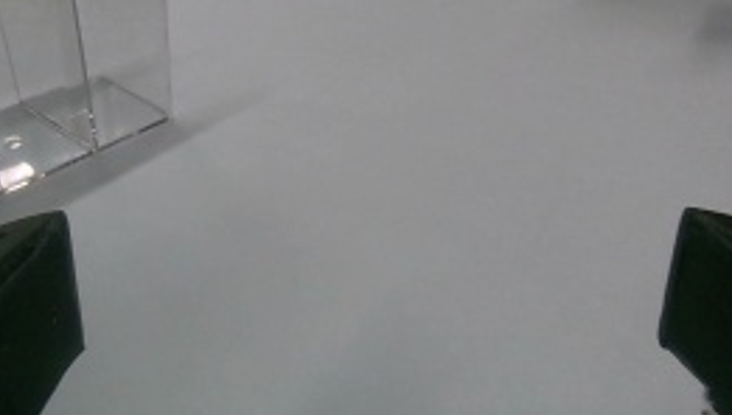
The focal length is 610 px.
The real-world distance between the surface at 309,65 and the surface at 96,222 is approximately 16 cm.
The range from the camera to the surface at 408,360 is 18 cm.
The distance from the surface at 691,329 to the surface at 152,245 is 17 cm.
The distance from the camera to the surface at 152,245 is 20 cm.
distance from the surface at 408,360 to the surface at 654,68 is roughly 29 cm
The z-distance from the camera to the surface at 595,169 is 28 cm.
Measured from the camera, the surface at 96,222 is 21 cm away.
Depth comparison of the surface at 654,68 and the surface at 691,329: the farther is the surface at 654,68.
